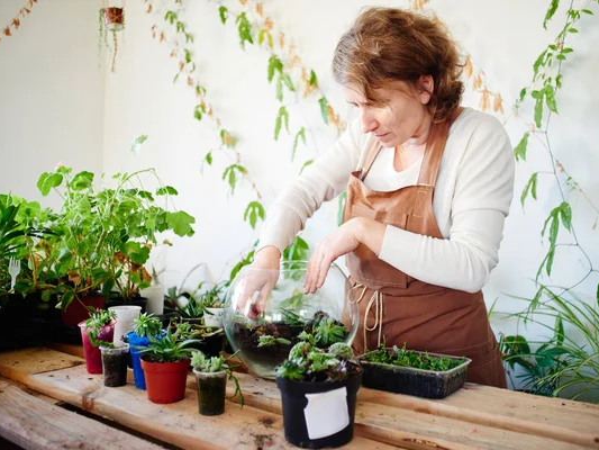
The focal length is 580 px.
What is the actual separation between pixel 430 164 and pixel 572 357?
3.59ft

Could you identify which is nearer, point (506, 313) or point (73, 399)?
point (73, 399)

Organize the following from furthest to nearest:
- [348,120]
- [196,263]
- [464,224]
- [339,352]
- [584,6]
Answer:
[196,263]
[348,120]
[584,6]
[464,224]
[339,352]

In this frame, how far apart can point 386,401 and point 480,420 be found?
17 centimetres

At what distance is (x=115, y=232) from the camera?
1608 millimetres

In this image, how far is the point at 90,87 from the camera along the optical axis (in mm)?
3463

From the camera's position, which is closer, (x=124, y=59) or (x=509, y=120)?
(x=509, y=120)

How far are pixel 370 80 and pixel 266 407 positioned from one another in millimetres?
731

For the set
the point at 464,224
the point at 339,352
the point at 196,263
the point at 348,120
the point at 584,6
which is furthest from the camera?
the point at 196,263

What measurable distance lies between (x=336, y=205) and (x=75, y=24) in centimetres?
188

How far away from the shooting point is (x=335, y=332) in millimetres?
1120

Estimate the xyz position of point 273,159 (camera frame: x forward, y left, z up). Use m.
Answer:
(2.93, 0.13, 0.33)

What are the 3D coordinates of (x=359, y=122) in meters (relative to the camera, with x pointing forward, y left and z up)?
(1.62, -0.16, 0.28)

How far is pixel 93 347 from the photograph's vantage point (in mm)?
1306

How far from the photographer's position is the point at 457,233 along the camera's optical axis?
1295mm

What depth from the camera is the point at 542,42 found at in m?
2.14

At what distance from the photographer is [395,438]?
37.2 inches

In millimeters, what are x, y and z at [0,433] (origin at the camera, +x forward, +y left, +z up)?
(1038, 532, -371)

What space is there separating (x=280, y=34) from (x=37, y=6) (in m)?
1.33

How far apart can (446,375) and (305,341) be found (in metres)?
0.28

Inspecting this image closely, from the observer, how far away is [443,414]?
106cm

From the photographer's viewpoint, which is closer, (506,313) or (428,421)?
(428,421)

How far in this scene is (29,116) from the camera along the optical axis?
3099 millimetres
